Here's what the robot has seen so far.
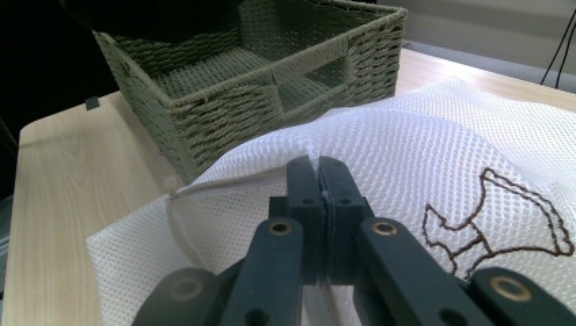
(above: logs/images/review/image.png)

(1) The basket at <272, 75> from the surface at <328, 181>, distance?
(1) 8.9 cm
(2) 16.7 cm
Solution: 2
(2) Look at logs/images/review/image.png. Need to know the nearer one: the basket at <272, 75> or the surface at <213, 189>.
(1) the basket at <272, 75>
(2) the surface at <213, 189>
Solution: 2
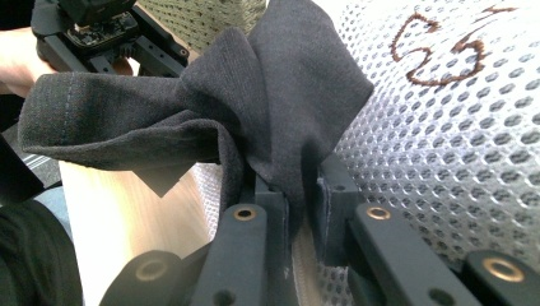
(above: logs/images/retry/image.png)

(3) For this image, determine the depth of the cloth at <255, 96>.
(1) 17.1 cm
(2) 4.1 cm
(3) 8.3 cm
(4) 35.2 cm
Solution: 3
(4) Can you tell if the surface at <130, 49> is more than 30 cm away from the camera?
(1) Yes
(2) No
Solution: 2
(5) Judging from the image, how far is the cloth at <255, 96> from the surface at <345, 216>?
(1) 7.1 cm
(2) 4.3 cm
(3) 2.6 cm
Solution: 2
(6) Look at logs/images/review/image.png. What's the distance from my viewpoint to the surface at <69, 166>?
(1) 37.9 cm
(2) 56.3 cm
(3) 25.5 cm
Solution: 1
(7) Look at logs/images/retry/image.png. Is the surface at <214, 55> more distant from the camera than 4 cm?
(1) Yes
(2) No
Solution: 1
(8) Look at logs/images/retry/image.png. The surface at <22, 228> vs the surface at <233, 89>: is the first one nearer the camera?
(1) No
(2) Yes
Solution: 1
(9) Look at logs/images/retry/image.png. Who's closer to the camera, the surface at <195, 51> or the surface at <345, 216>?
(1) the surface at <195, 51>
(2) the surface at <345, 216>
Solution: 2
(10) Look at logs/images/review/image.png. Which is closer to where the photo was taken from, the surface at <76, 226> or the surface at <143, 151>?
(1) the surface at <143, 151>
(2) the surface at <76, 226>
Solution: 2
